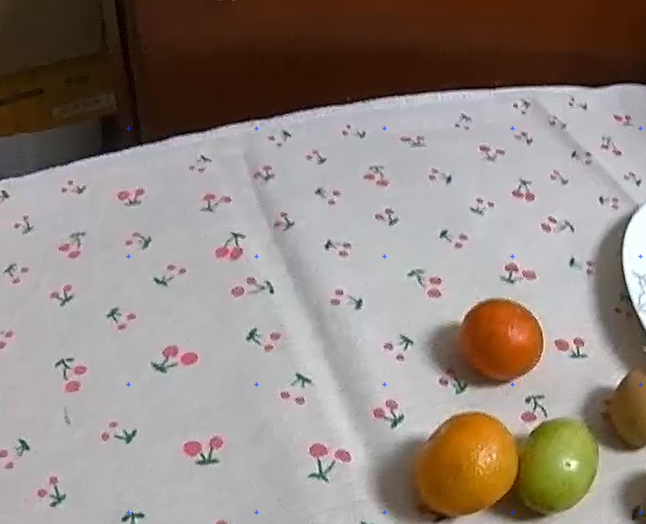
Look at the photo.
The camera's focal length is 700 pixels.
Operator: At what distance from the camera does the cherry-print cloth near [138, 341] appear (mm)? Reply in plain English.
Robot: Looking through the camera, the cherry-print cloth near [138, 341] is about 277 mm away.
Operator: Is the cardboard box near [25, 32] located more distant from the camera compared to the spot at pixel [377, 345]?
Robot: yep
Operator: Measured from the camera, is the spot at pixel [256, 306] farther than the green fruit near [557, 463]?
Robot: yep
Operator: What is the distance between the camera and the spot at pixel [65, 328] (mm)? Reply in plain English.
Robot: Relative to the camera, the spot at pixel [65, 328] sits at a depth of 282 mm.
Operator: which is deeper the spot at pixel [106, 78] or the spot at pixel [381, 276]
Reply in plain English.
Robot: Comparing the spot at pixel [106, 78] with the spot at pixel [381, 276], the object at greater depth is the spot at pixel [106, 78].
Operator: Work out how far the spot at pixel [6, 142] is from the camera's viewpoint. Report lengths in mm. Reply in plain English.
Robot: In camera coordinates, the spot at pixel [6, 142] has a depth of 565 mm.
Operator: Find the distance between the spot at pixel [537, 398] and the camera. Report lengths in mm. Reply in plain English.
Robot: From where the picture was taken, the spot at pixel [537, 398] is about 257 mm away.
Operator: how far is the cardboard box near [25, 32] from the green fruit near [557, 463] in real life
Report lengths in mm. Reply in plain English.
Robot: The segment joining the green fruit near [557, 463] and the cardboard box near [25, 32] has a length of 496 mm.
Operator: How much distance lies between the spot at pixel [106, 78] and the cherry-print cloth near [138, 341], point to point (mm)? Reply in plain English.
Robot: The spot at pixel [106, 78] and the cherry-print cloth near [138, 341] sit about 355 mm from each other.
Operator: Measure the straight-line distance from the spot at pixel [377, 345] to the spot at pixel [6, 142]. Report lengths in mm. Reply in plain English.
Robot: The estimated distance from the spot at pixel [6, 142] to the spot at pixel [377, 345] is 440 mm.
